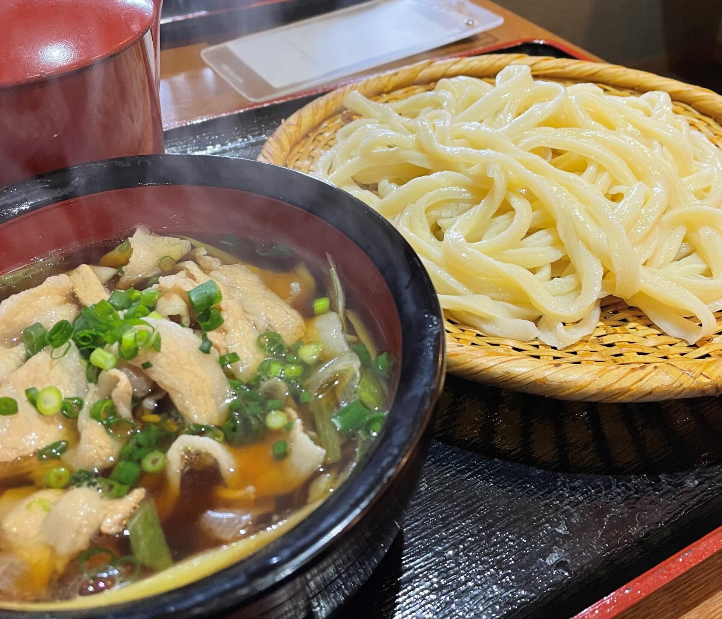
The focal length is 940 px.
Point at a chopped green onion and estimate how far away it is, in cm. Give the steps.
Location: (149, 538)
Edges: (141, 503), (157, 570)
Apparent span = √((157 − 141)² + (570 − 503)²) = 69 px
Physical span ≈ 2.4 cm
Distance from the camera = focal length × physical span / apparent span = 940 × 2.4 / 69 = 32.7 cm
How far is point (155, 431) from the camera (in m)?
0.359
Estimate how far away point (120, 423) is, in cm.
35.8
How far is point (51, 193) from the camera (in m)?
0.394
